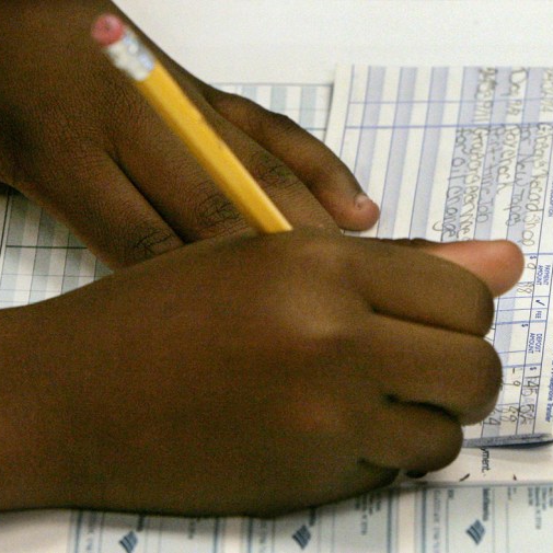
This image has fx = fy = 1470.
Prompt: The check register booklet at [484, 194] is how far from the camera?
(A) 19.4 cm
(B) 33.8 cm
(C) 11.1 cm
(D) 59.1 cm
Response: (D)

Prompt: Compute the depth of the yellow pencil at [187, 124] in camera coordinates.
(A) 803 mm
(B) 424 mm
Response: (B)

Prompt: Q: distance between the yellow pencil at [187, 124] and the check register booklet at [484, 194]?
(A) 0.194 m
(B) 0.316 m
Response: (A)

